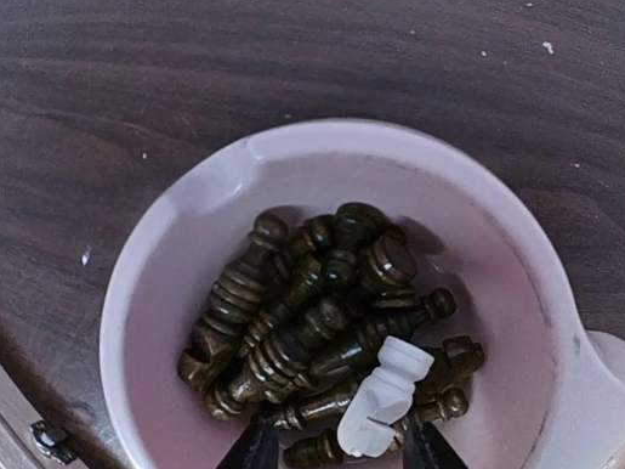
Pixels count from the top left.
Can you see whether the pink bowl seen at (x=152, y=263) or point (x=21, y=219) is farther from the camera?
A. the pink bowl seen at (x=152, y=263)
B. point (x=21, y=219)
B.
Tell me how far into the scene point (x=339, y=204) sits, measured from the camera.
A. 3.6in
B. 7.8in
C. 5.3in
C.
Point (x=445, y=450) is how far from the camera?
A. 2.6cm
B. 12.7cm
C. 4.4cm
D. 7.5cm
D.
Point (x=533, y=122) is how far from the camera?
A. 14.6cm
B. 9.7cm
A.
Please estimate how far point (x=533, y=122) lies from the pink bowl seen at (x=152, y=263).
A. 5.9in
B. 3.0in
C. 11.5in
A.
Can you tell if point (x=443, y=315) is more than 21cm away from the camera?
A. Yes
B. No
B.
